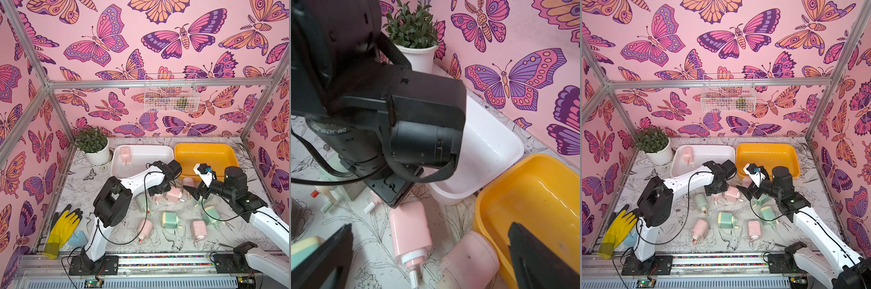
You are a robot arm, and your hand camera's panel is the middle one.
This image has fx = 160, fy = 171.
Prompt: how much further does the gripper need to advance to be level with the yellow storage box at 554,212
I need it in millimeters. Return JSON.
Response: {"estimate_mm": 187}

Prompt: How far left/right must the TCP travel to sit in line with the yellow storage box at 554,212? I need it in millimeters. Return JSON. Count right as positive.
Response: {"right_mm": 262}

